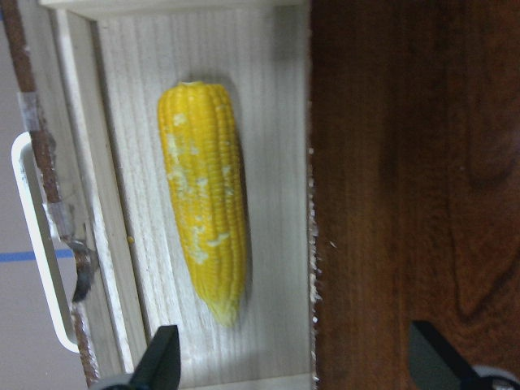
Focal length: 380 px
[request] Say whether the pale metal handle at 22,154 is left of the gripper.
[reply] Yes
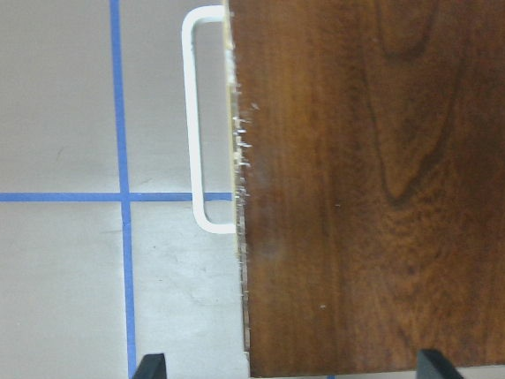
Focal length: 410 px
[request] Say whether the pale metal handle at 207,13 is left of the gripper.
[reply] Yes
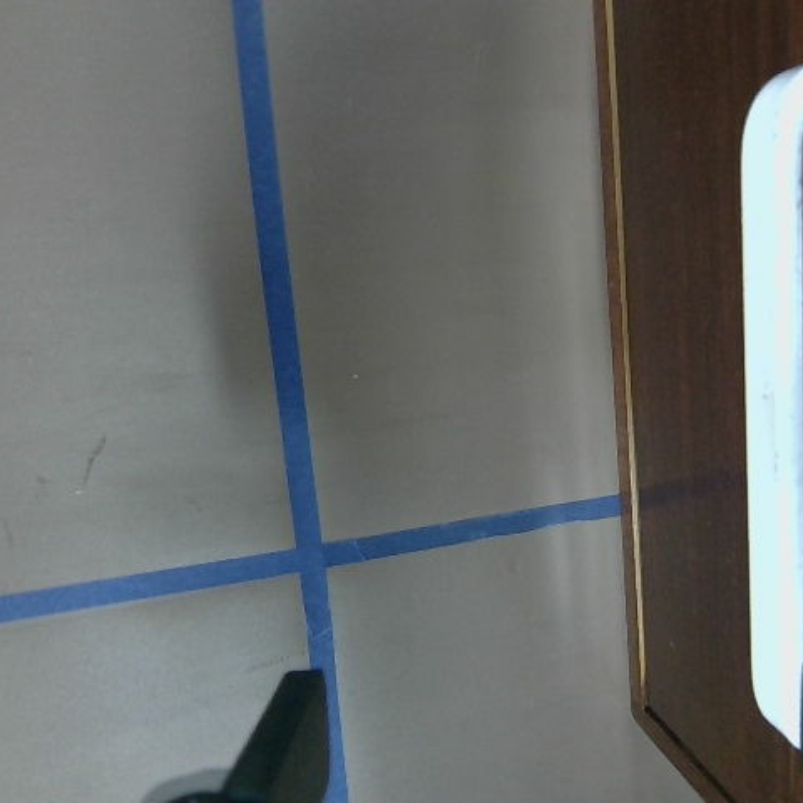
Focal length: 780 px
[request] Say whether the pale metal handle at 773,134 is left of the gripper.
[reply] No
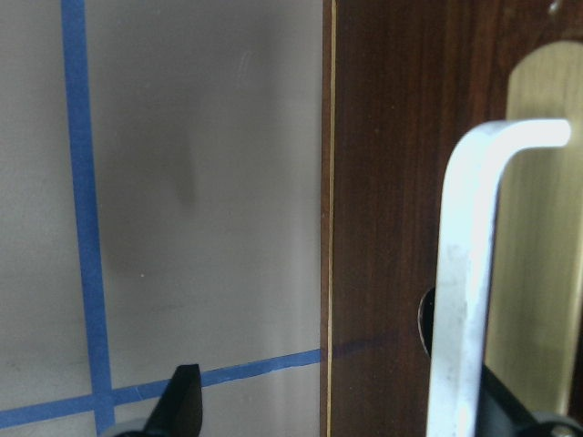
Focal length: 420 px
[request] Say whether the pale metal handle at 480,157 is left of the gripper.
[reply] No
